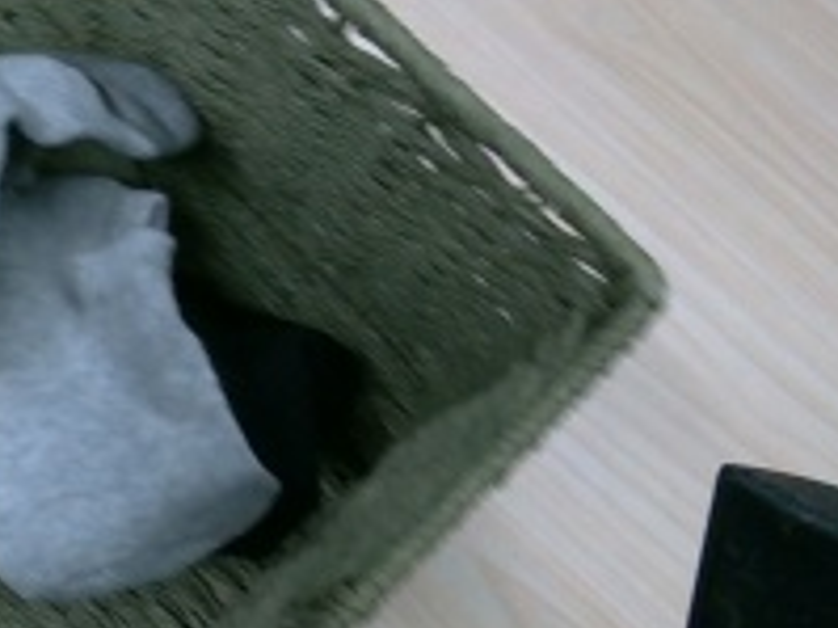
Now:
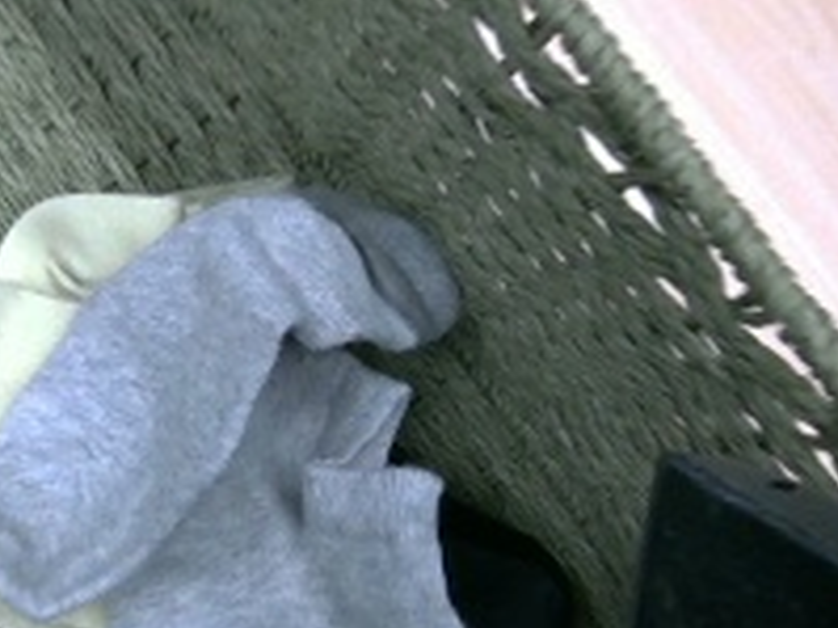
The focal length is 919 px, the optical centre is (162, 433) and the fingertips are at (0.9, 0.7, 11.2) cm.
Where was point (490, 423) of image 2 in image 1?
[272, 244]
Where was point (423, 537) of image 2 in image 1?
[155, 276]
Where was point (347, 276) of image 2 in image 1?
[79, 98]
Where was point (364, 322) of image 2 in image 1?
[91, 124]
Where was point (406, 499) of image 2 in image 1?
[140, 251]
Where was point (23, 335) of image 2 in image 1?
out of view
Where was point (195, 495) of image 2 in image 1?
out of view
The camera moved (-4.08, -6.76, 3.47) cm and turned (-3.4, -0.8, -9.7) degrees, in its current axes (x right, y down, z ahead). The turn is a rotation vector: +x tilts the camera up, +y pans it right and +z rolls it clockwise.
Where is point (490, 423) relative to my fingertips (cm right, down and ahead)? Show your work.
Same point in image 1: (272, 244)
Lens distortion: small
With the camera's turn undone = (272, 244) rotated by (3.4, 0.8, 9.7) degrees = (322, 209)
Disparity in y = 209 - 423 = -214 px
Pixels from centre = 209 - 433 = -224 px
Depth = (focal length × move down - pixels from centre × move ahead) / disparity = (919 × (-6.76) - (-224) × 3.47) / (-214) = (-6212.44 - (-777.28)) / (-214) = -5435.16 / (-214) = 25.4 cm
Right of the camera = (x - centre x) × depth / focal length = (490 - 162) × 25.4 / 919 = 9.1 cm
Down from the camera = (y - centre y) × depth / focal length = (423 - 433) × 25.4 / 919 = -0.3 cm
From the fingertips = (right, down, depth) - fingertips = (9.1, -0.3, 25.4) - (0.9, 0.7, 11.2) = (8.2, -1.0, 14.2) cm
Is that point where the fingertips would close? no
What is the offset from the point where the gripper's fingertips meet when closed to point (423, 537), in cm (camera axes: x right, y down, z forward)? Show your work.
Same point in image 1: (155, 276)
Lens distortion: small
With the camera's turn undone = (155, 276) rotated by (3.4, 0.8, 9.7) degrees = (199, 222)
Disparity in y = 222 - 537 = -315 px
Pixels from centre = 222 - 433 = -211 px
Depth = (focal length × move down - pixels from centre × move ahead) / disparity = (919 × (-6.76) - (-211) × 3.47) / (-315) = (-6212.44 - (-732.17)) / (-315) = -5480.27 / (-315) = 17.4 cm
Right of the camera = (x - centre x) × depth / focal length = (423 - 162) × 17.4 / 919 = 4.9 cm
Down from the camera = (y - centre y) × depth / focal length = (537 - 433) × 17.4 / 919 = 2.0 cm
From the fingertips = (right, down, depth) - fingertips = (4.9, 2.0, 17.4) - (0.9, 0.7, 11.2) = (4.0, 1.3, 6.2) cm
Is that point where the fingertips would close? no
